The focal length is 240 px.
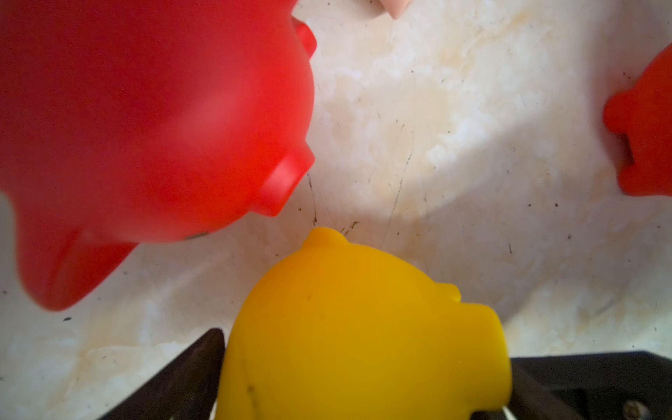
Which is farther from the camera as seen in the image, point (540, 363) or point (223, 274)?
point (223, 274)

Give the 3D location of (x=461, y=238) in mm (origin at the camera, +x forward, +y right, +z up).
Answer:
(167, 87, -20)

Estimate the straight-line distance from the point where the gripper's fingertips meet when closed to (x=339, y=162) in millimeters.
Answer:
93

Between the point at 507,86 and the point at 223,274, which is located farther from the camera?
the point at 507,86

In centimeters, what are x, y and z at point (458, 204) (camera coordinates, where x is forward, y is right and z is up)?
(16.4, 8.3, 0.3)

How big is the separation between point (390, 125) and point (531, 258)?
143 millimetres

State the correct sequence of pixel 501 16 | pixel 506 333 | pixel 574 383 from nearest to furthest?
pixel 574 383 < pixel 501 16 < pixel 506 333

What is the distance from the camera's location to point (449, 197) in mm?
162

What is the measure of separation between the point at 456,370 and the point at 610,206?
0.709 ft

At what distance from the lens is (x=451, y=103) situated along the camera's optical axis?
0.157 m

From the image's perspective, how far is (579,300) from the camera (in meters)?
0.187

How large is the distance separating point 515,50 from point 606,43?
0.255ft

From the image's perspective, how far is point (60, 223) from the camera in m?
0.054

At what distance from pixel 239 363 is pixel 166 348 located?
98 mm

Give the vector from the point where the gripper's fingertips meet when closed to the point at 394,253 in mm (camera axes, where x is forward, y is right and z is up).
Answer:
(64, 38, 22)

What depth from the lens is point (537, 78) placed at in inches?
6.54

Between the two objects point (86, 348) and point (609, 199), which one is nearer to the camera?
point (86, 348)

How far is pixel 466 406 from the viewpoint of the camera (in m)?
0.072

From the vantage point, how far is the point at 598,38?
17.1 cm

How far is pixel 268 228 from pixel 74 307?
112mm

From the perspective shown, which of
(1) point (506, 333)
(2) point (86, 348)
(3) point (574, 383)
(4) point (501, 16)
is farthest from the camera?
(1) point (506, 333)

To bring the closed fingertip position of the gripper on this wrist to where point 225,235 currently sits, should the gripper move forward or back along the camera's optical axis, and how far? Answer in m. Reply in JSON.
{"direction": "forward", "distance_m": 0.045}

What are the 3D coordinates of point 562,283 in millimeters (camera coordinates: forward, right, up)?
(183, 175, -55)

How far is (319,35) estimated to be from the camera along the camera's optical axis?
139 millimetres

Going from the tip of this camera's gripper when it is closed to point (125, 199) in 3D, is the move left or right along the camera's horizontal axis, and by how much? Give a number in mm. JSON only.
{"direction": "left", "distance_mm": 49}

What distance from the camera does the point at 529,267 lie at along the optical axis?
0.177m
